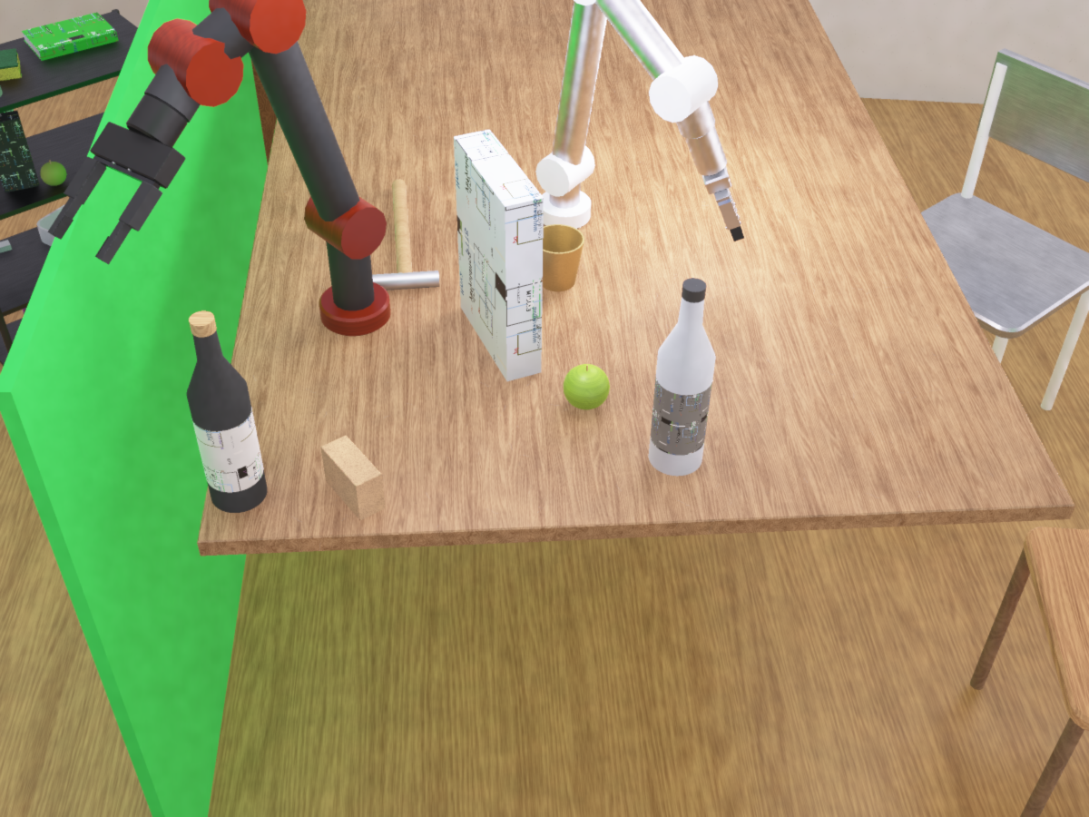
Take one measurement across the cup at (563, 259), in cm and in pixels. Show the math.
Real size ≈ 11.1 cm
Endpoints: (563, 224), (563, 290)
Size in pixels = 290 - 224 = 66 px
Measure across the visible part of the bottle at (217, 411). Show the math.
Real size ≈ 7.4 cm
Endpoints: (192, 417), (250, 405)
Size in pixels = √((250 - 192)² + (417 - 405)²) = 59 px
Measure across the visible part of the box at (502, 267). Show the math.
Real size ≈ 35.7 cm
Endpoints: (497, 138), (507, 381)
Size in pixels = √((507 - 497)² + (381 - 138)²) = 243 px
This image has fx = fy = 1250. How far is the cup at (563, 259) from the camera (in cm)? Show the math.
Distance = focal length · real size / size in pixels = 1250 · 11.1 / 66 = 210.2 cm
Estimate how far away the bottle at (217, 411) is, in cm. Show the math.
Distance = focal length · real size / size in pixels = 1250 · 7.4 / 59 = 156.8 cm
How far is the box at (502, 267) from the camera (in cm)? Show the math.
Distance = focal length · real size / size in pixels = 1250 · 35.7 / 243 = 183.6 cm
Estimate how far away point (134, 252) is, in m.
2.003
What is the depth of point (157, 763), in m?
2.028
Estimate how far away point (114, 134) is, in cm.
161.5
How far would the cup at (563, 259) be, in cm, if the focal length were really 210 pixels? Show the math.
Distance = focal length · real size / size in pixels = 210 · 11.1 / 66 = 35.3 cm
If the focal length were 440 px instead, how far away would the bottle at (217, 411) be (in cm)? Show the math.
Distance = focal length · real size / size in pixels = 440 · 7.4 / 59 = 55.2 cm
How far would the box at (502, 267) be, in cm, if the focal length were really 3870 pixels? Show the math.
Distance = focal length · real size / size in pixels = 3870 · 35.7 / 243 = 568.6 cm
